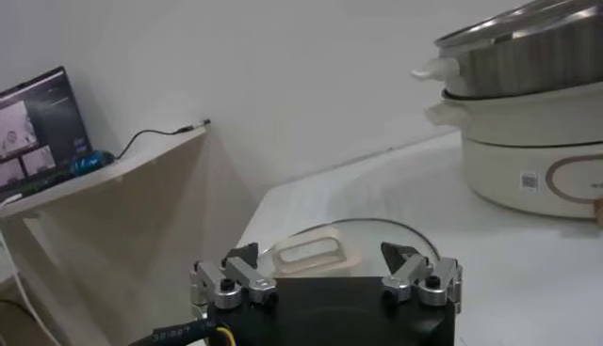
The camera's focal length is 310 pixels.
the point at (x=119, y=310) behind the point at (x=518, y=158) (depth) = 730 millimeters
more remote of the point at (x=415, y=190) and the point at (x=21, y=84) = the point at (x=21, y=84)
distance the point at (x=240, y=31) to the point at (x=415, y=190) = 522 millimeters
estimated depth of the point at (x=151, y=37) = 739 millimeters
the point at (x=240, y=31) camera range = 706 millimeters
